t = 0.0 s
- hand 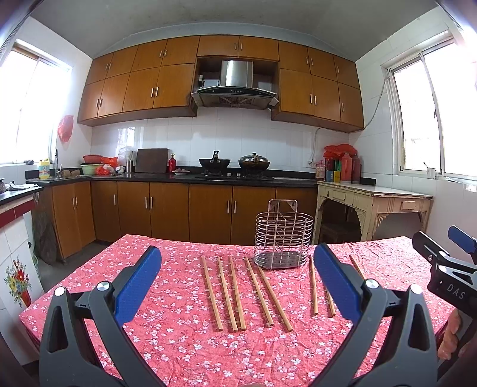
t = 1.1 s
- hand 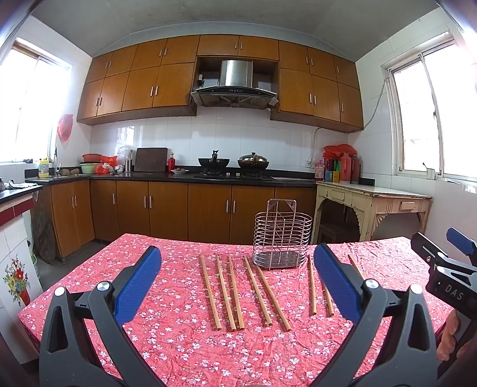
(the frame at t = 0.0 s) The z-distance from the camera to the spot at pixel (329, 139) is 2090mm.
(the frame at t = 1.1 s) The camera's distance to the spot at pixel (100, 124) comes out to 1901mm.
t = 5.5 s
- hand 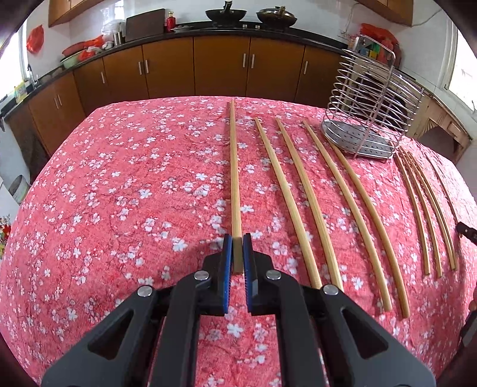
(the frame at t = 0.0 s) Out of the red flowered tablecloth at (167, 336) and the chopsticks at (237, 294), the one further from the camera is the chopsticks.
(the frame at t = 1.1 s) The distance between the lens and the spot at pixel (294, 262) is 442mm.
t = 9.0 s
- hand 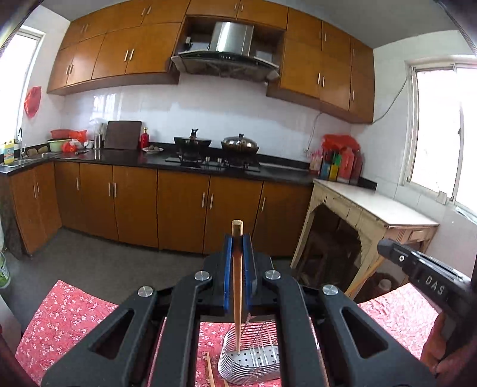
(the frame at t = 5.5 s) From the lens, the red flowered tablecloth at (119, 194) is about 149mm away.
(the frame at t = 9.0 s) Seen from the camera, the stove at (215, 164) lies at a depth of 1355mm.
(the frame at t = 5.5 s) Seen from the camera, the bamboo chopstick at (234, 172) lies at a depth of 169mm.
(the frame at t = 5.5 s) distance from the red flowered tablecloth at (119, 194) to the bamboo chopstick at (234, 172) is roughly 113mm
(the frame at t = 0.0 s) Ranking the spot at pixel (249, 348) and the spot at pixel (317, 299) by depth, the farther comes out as the spot at pixel (317, 299).
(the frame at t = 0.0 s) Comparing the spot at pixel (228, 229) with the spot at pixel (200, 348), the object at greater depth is the spot at pixel (228, 229).
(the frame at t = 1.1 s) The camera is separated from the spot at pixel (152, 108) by 1627mm.
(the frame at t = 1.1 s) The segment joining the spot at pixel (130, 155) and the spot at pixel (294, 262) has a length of 2175mm.
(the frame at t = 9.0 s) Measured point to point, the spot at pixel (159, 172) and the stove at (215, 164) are 417mm apart.
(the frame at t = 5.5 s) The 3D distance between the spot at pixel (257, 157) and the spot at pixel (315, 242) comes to 106mm.
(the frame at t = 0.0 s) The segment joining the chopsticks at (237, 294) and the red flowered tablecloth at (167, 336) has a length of 162mm.
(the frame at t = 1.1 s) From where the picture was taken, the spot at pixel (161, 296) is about 287mm away.
